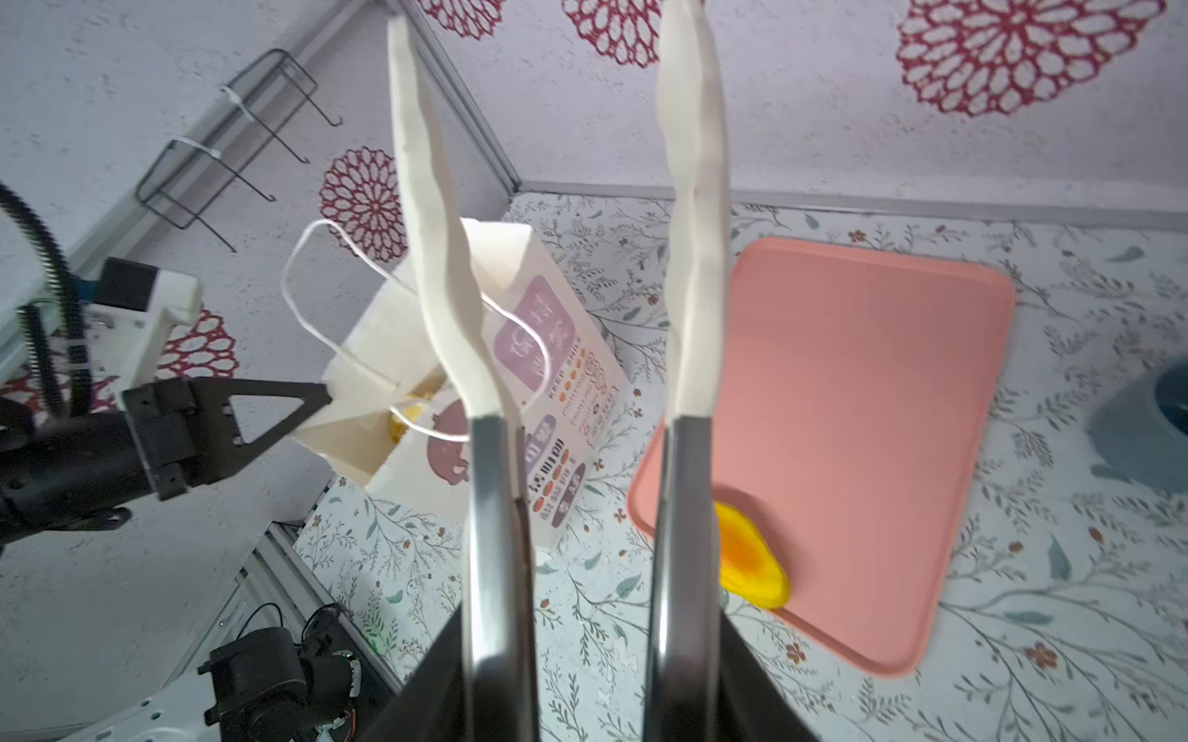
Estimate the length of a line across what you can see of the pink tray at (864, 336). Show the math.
Real span ≈ 38.4 cm
Edge pixels: (824, 645), (878, 252)
Span in the image = √((878 - 824)² + (645 - 252)²) = 397 px
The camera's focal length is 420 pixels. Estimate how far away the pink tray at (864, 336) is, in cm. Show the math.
Depth = focal length × real span / span in the image = 420 × 38.4 / 397 = 40.6 cm
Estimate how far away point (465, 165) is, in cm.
81.1
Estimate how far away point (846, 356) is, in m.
0.440
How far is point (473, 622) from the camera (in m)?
0.062
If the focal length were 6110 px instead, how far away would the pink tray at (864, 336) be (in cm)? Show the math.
Depth = focal length × real span / span in the image = 6110 × 38.4 / 397 = 591.0 cm
